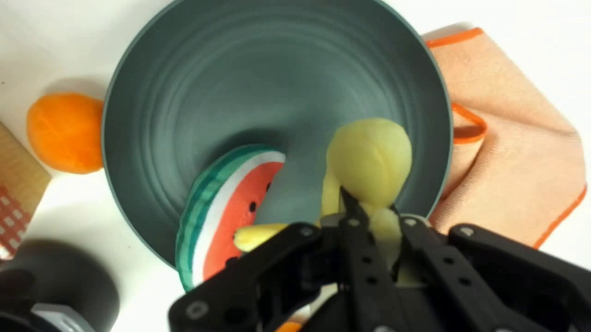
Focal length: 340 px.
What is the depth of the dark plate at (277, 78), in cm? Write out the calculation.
Actual size ≈ 23.3 cm
Edge pixels: (106, 145), (441, 80)
Size in pixels = sqrt((441 - 106)^2 + (145 - 80)^2) = 341 px
Distance = focal length * actual size / size in pixels = 340 * 23.3 / 341 = 23.2 cm
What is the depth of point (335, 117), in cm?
26.7
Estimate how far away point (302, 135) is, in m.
0.271
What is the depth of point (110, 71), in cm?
24.6
